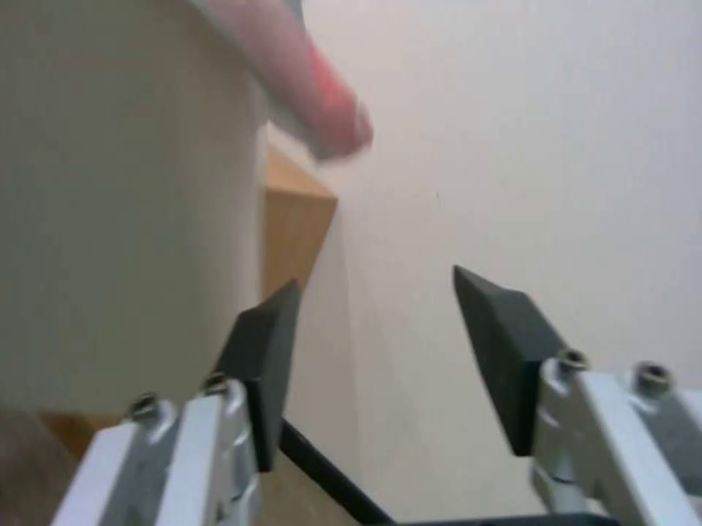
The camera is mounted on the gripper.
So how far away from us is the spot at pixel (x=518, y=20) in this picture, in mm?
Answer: Close to 645 mm.
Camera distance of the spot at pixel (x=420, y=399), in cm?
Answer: Depth: 73.6 cm.
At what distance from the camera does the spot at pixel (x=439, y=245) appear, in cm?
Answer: The spot at pixel (x=439, y=245) sits about 70.5 cm away.
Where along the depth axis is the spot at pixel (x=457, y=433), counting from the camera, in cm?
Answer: 72.4 cm from the camera.
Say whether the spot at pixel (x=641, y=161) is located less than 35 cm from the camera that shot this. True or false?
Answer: false
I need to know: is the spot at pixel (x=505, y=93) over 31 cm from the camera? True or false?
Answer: true
